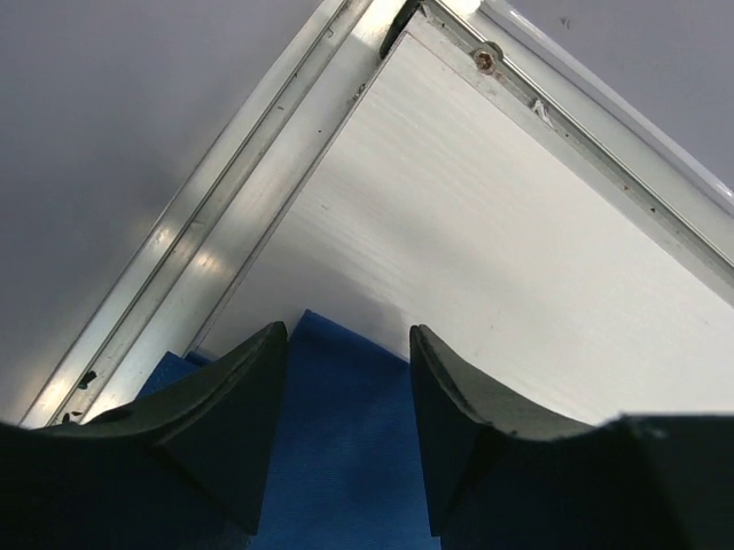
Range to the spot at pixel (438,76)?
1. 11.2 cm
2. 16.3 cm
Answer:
2.
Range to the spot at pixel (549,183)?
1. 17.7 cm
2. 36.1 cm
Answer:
1.
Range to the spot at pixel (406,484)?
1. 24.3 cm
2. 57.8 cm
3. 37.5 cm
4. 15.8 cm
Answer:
4.
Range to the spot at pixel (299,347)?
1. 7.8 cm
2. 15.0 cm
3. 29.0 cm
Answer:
2.
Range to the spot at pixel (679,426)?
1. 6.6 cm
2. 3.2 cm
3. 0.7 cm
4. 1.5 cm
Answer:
2.
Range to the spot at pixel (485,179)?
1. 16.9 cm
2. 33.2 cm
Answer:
1.
